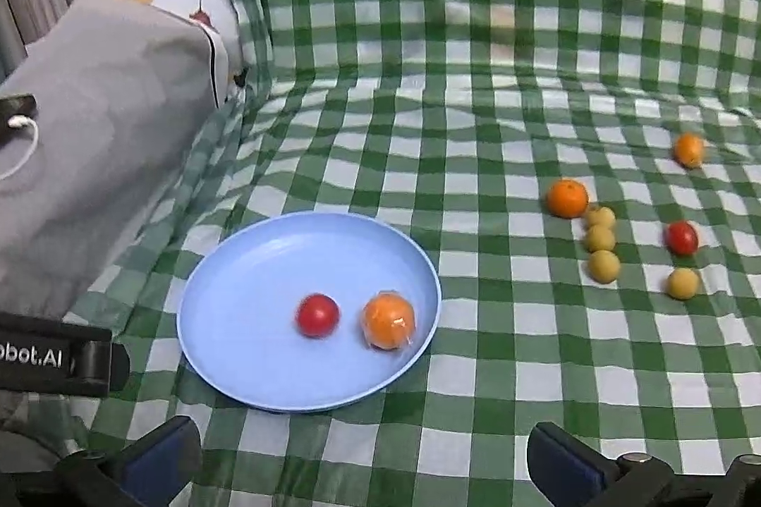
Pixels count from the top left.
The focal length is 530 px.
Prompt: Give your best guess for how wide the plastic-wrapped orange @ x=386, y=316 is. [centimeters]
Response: 3.7

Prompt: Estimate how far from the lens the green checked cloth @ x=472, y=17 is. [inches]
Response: 24.8

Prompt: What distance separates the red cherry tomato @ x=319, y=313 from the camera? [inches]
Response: 14.8

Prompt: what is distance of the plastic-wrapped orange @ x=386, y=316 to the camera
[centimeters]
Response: 36.4

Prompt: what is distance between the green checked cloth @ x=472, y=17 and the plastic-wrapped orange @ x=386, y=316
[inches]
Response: 19.3

